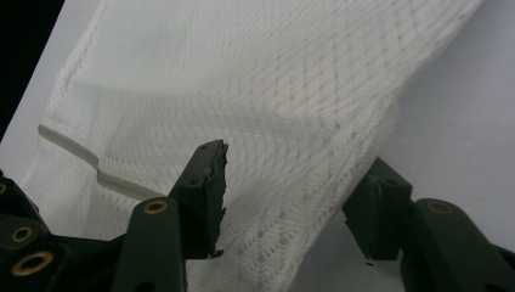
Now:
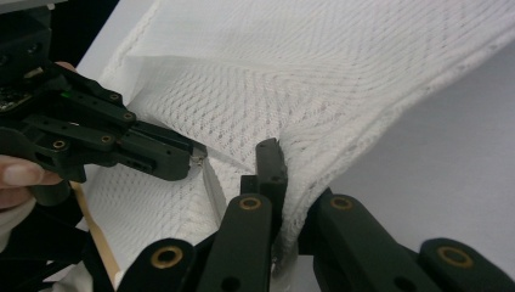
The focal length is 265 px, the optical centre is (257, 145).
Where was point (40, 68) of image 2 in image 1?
out of view
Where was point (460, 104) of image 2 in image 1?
[432, 87]
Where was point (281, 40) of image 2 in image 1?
[237, 43]
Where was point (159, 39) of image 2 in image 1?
[106, 57]
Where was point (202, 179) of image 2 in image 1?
hidden
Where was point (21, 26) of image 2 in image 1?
out of view
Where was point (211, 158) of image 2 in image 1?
hidden
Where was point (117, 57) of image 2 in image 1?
[63, 83]
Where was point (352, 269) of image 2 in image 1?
on the gripper
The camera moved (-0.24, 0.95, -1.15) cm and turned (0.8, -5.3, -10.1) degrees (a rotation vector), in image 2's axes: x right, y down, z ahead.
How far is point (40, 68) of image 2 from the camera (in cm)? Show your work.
Match in image 1: out of view, so can't triangulate
Estimated depth: about 15.5 cm
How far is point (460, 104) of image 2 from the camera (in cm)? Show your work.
Match in image 1: (432, 87)
Lens distortion: small
With the camera's turn undone = (432, 87) rotated by (-0.8, 5.3, 10.1) degrees = (477, 123)
Disparity in y = 123 - 104 = 19 px
Pixels from centre = 123 - 145 = -22 px
Depth = (focal length * move down - pixels from centre * move ahead) / disparity = (265 * 0.95 - (-22) * (-1.15)) / 19 = (251.75 - 25.3) / 19 = 226.45 / 19 = 11.9 cm
